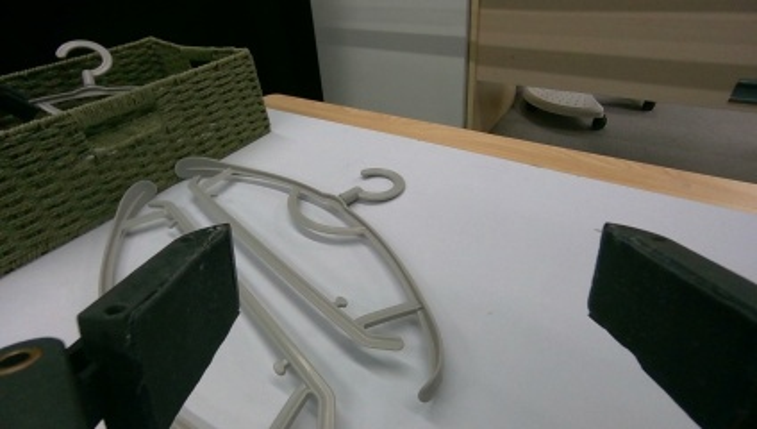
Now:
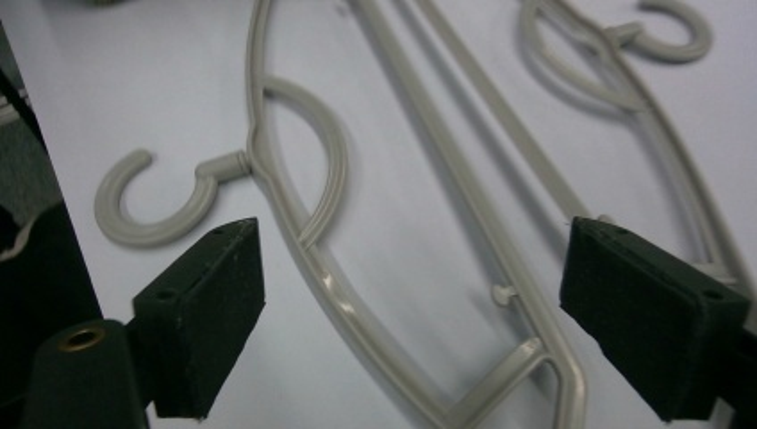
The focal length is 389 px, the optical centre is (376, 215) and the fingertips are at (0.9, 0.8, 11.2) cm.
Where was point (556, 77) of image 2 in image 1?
[316, 231]
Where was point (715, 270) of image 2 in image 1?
[410, 305]
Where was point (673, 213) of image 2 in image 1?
[395, 283]
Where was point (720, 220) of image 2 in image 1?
[410, 277]
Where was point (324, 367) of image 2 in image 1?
out of view
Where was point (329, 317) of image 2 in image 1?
out of view
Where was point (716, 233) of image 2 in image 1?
[410, 285]
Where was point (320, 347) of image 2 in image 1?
out of view
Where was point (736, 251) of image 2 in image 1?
[418, 290]
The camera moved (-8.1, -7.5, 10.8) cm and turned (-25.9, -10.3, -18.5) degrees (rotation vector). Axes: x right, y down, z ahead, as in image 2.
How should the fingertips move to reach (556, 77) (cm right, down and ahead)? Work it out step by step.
In image 1: (316, 231)
Lens distortion: small
With the camera's turn undone = (316, 231) rotated by (25.9, 10.3, 18.5) degrees = (412, 39)
Disparity in x = 412 - 556 = -144 px
Pixels from centre = 412 - 376 = 36 px
Depth = (focal length * move right - pixels from centre * move ahead) / disparity = (389 * (-8.1) - 36 * 10.8) / (-144) = (-3150.9 - 388.8) / (-144) = -3539.7 / (-144) = 24.6 cm
Right of the camera = (x - centre x) * depth / focal length = (556 - 376) * 24.6 / 389 = 11.4 cm
Down from the camera = (y - centre y) * depth / focal length = (77 - 215) * 24.6 / 389 = -8.7 cm
Offset = (right, down, depth) - fingertips = (11.4, -8.7, 24.6) - (0.9, 0.8, 11.2) = (10.5, -9.5, 13.4) cm
Between the fingers? no
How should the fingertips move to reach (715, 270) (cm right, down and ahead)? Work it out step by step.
In image 1: (410, 305)
Lens distortion: small
With the camera's turn undone = (410, 305) rotated by (25.9, 10.3, 18.5) degrees = (479, 147)
Disparity in x = 479 - 715 = -236 px
Pixels from centre = 479 - 376 = 103 px
Depth = (focal length * move right - pixels from centre * move ahead) / disparity = (389 * (-8.1) - 103 * 10.8) / (-236) = (-3150.9 - 1112.4) / (-236) = -4263.3 / (-236) = 18.1 cm
Right of the camera = (x - centre x) * depth / focal length = (715 - 376) * 18.1 / 389 = 15.8 cm
Down from the camera = (y - centre y) * depth / focal length = (270 - 215) * 18.1 / 389 = 2.6 cm
Offset = (right, down, depth) - fingertips = (15.8, 2.6, 18.1) - (0.9, 0.8, 11.2) = (14.9, 1.8, 6.9) cm
Between the fingers? no
